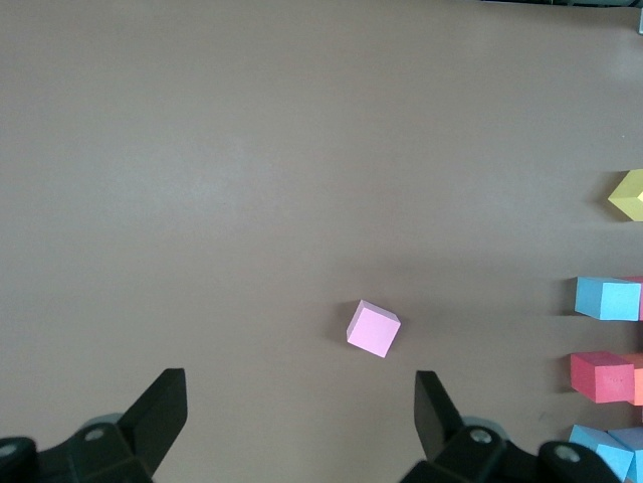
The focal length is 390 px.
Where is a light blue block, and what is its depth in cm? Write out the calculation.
Position in the image: (606, 299)
Edge pixels: (606, 319), (609, 277)
Size in pixels = √((609 − 606)² + (319 − 277)²) = 42 px
Actual size ≈ 6.4 cm
Distance = focal length × actual size ÷ size in pixels = 390 × 6.4 ÷ 42 = 59.4 cm
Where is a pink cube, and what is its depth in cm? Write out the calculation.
Position in the image: (372, 331)
Edge pixels: (351, 319), (393, 338)
Size in pixels = √((393 − 351)² + (338 − 319)²) = 46 px
Actual size ≈ 7.0 cm
Distance = focal length × actual size ÷ size in pixels = 390 × 7.0 ÷ 46 = 59.3 cm
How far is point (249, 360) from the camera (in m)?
0.659
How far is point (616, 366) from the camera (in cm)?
60.8
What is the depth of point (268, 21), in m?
0.621
